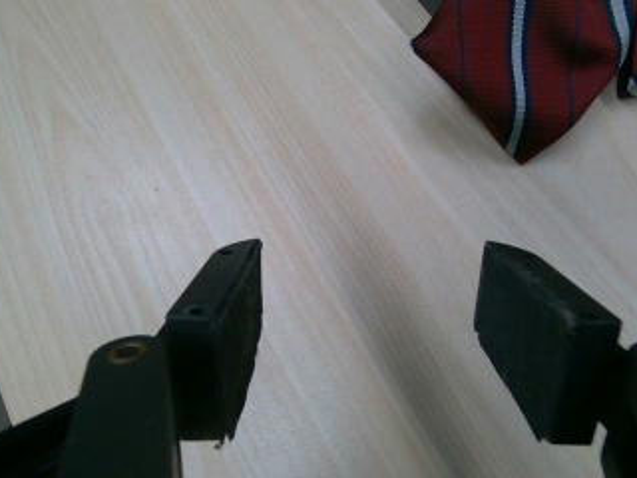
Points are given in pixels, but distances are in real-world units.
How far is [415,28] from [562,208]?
9.3 centimetres

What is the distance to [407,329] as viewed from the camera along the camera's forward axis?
6.13 inches

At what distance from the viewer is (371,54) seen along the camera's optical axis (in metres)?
0.179

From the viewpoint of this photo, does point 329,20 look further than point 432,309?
Yes

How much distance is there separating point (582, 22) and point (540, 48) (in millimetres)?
15

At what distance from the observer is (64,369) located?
174 millimetres

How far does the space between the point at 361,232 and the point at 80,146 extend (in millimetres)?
131

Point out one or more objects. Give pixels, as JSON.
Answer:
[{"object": "red tie", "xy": [542, 60]}]

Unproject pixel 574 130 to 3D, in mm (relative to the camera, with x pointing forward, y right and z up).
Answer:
(159, 96, 41)

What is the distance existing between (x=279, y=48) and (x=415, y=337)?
13.2 cm

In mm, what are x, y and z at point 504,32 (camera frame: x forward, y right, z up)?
(141, 62, 68)

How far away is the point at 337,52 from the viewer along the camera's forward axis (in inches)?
7.14

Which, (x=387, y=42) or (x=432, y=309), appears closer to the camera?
(x=432, y=309)

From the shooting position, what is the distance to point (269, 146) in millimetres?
178

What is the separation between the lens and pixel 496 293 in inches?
3.66

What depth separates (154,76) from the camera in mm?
194

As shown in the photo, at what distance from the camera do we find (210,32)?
193mm

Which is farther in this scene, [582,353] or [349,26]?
[349,26]
